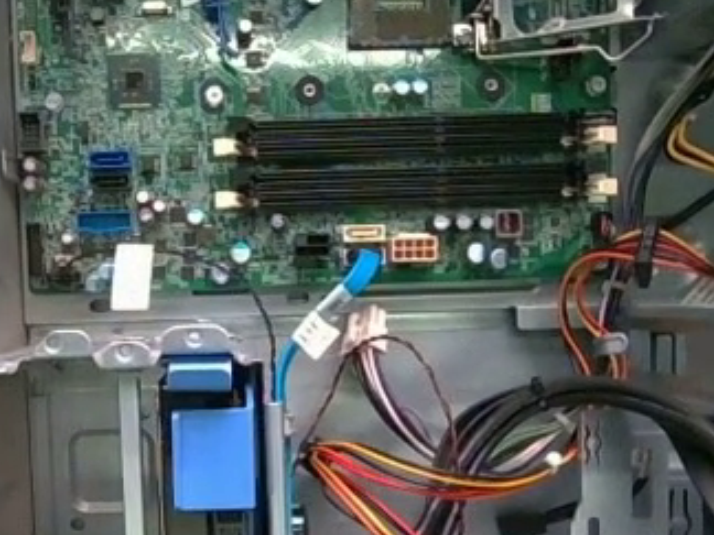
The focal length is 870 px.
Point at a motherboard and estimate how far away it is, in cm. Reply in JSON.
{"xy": [303, 23], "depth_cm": 35.5}
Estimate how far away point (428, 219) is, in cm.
35.3
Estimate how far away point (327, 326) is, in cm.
30.9
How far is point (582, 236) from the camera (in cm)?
36.0
